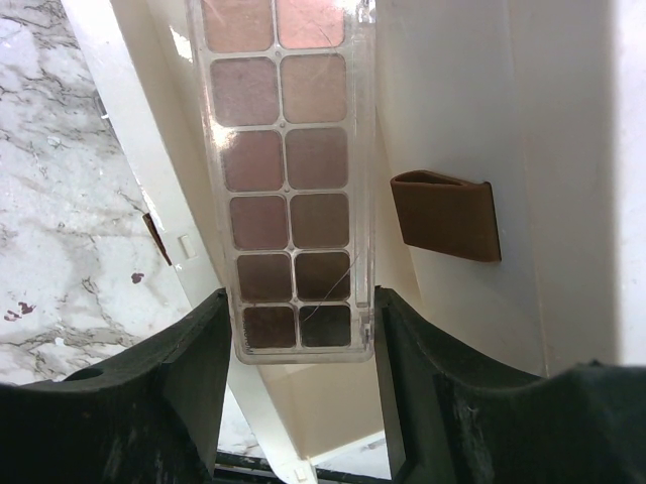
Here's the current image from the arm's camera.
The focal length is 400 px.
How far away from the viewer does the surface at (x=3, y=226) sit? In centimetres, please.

It's roughly 26.3 cm from the lens.

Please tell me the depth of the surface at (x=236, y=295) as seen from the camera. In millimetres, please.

Depth: 131 mm.

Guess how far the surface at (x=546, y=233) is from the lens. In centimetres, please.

Looks like 7.8 cm.

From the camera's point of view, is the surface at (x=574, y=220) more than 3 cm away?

yes

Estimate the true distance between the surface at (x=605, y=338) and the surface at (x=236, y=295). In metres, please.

My estimate is 0.100 m.

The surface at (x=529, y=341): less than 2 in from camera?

no

